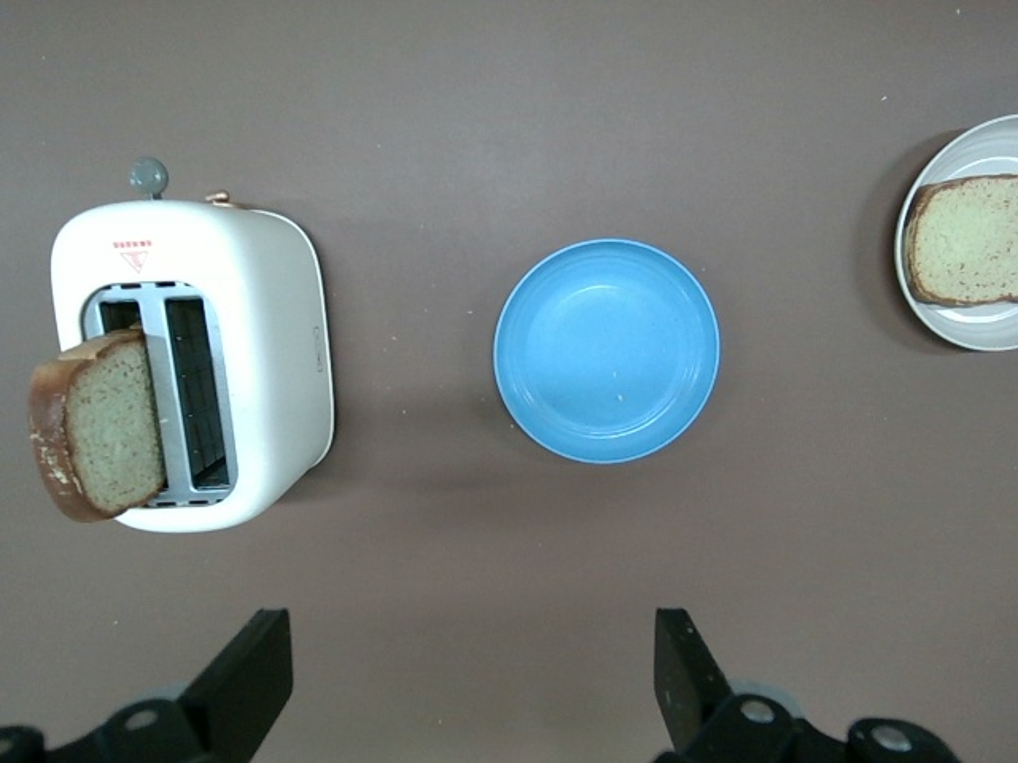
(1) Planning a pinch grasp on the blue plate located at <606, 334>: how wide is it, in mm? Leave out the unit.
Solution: 199
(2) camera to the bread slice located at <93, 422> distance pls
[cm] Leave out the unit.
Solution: 35.1
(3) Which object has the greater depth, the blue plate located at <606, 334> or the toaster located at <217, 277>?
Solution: blue plate
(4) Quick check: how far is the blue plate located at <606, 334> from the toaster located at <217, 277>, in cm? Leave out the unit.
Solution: 31.8
